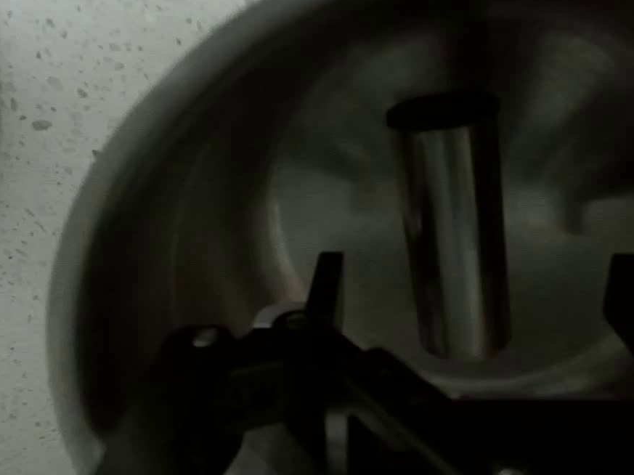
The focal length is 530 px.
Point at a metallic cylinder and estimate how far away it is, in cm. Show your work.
Pixel: (460, 242)
Edges: (441, 93), (456, 360)
Size in the image = √((456 − 441)² + (360 − 93)²) = 267 px
True size ≈ 8.5 cm
Distance = focal length × true size / size in the image = 530 × 8.5 / 267 = 16.9 cm
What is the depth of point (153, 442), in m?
0.08
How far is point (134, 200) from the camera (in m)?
0.09
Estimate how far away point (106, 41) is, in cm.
17.4
